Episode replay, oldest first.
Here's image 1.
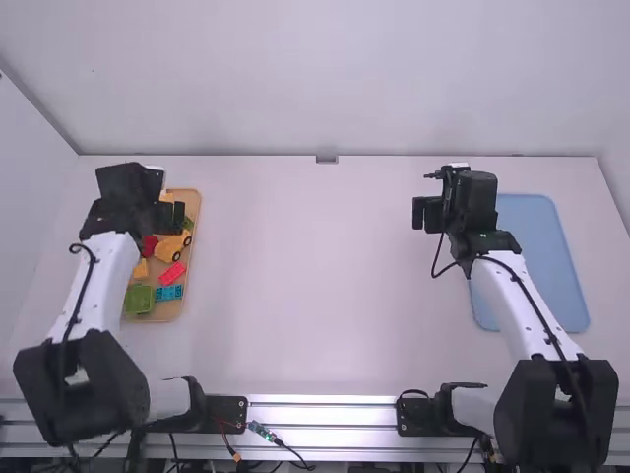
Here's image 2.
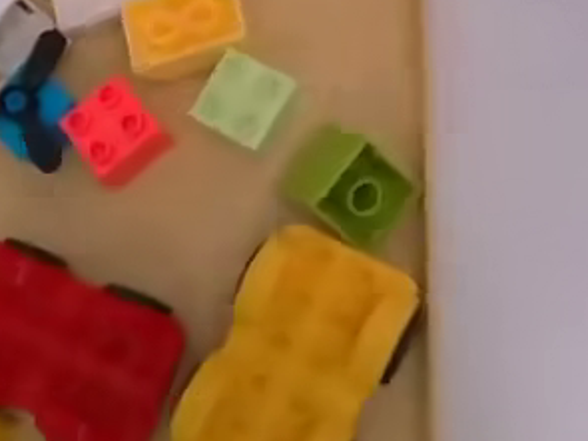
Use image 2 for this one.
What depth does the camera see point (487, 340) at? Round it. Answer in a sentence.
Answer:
I'd estimate 28 cm.
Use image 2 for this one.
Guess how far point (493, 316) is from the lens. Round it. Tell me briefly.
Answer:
About 29 cm from the camera.
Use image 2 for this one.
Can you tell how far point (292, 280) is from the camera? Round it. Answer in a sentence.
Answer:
It's about 27 cm away.
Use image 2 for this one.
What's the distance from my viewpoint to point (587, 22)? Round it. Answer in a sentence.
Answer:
Point (587, 22) sits about 30 cm away.
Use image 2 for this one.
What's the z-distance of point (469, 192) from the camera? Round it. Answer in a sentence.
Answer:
That's 29 cm.
